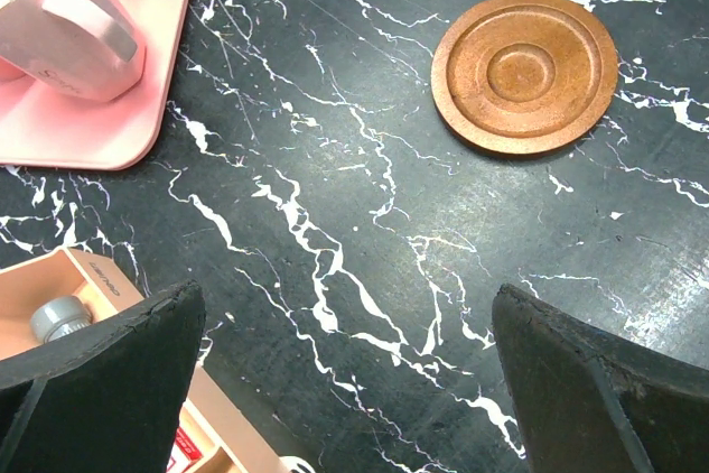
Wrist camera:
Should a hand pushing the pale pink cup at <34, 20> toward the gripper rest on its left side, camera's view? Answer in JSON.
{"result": "yes"}
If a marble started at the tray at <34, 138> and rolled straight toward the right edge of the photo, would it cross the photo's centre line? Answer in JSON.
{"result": "yes"}
